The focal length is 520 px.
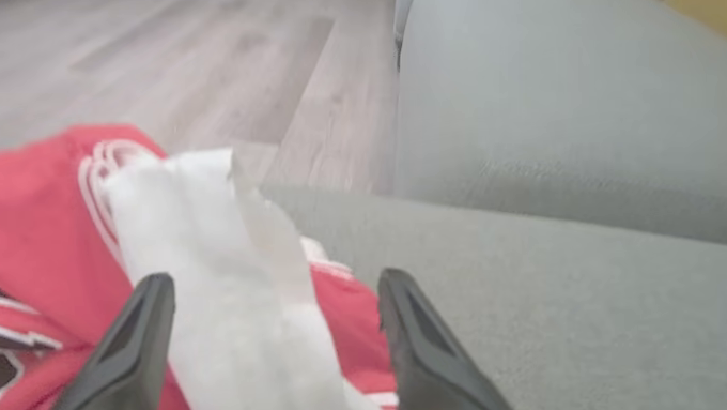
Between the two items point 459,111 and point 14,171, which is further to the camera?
point 459,111

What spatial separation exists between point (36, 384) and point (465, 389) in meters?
0.129

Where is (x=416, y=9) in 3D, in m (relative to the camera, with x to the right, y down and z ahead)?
(0.124, -0.479, 1.355)

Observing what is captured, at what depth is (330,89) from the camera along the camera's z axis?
1.590 metres

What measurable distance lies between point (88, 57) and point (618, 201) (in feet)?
5.288

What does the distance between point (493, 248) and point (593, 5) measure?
92.1 centimetres

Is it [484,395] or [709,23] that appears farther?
[709,23]

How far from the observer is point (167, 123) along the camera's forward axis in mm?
1259

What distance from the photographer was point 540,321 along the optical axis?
29.2 cm

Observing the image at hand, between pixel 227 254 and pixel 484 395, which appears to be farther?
pixel 227 254

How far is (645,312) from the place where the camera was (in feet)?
1.021

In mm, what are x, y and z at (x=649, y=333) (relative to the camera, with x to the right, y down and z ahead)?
(148, 68, 295)

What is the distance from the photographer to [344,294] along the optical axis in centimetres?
20.8

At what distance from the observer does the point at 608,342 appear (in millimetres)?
284

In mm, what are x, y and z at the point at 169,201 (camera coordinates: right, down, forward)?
(-47, -1, 122)

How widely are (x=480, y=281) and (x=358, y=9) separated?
2.336 m

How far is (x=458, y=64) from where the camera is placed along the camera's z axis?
2.543 ft

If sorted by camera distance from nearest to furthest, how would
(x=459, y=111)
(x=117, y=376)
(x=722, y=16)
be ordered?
(x=117, y=376), (x=459, y=111), (x=722, y=16)

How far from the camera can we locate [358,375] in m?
0.191

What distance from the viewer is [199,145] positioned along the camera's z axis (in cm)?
119.2

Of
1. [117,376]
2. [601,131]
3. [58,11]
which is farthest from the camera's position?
[58,11]

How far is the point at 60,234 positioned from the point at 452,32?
853 mm

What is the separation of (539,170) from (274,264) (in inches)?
18.38
